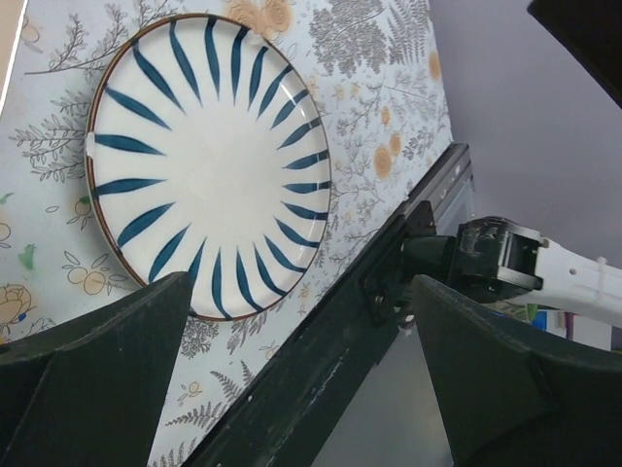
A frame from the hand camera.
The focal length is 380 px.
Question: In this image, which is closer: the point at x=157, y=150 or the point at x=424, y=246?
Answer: The point at x=157, y=150

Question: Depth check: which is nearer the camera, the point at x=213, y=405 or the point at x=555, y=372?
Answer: The point at x=555, y=372

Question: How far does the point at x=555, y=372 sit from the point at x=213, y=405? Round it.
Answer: 10 inches

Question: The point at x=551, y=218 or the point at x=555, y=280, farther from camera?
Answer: The point at x=551, y=218

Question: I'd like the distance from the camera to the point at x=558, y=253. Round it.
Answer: 15 inches

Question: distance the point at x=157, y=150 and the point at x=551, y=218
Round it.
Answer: 26 inches

